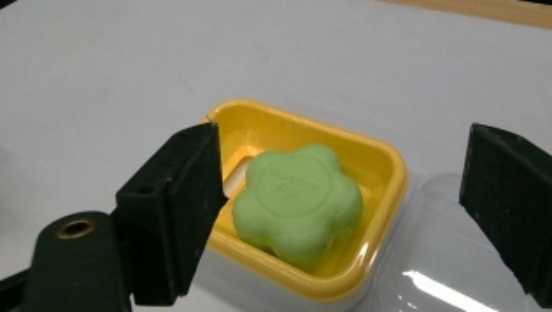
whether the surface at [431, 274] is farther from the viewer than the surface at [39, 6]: No
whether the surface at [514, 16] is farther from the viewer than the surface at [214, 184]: Yes
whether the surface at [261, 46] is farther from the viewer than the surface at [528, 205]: Yes
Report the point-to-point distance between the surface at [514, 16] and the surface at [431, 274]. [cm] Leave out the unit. 27.9
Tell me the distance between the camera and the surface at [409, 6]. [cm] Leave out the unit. 35.2
